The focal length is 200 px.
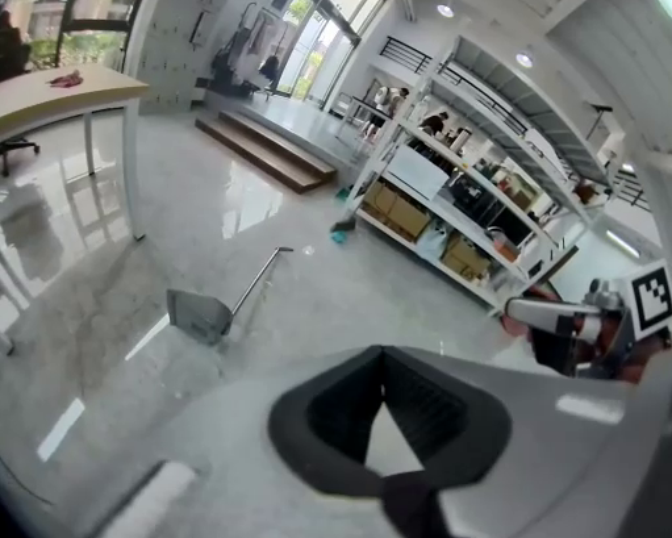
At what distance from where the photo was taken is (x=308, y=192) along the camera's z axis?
6.174 ft

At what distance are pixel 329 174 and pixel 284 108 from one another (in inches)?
91.47

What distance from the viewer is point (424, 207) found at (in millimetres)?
1542

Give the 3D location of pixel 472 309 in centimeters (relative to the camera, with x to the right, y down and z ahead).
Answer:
(136.6, 44.8, 170.2)

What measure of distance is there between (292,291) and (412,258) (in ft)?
4.173

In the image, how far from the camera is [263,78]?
104.79 inches

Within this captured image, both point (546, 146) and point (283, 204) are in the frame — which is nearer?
point (283, 204)

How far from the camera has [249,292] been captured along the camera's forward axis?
0.930 metres

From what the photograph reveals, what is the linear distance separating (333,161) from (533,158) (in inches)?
78.36

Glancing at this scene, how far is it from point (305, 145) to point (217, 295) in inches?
79.25

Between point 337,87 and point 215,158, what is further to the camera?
point 337,87

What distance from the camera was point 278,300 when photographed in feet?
3.353

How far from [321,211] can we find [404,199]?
2.430ft

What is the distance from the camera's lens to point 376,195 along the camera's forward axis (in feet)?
4.995

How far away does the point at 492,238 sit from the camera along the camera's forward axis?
63.22 inches

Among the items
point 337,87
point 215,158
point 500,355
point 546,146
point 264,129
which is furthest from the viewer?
point 337,87

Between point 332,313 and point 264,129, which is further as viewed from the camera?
point 264,129

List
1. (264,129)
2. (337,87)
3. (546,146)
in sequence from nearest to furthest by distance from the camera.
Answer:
(264,129) → (546,146) → (337,87)

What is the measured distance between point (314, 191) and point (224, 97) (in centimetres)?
224.3

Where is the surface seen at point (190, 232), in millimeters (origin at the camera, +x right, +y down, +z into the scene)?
(-846, -192, 1035)

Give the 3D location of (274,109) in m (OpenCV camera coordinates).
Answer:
(-1.110, -2.524, 2.636)

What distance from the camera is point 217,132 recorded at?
5.844 feet

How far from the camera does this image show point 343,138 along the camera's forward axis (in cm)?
308.7
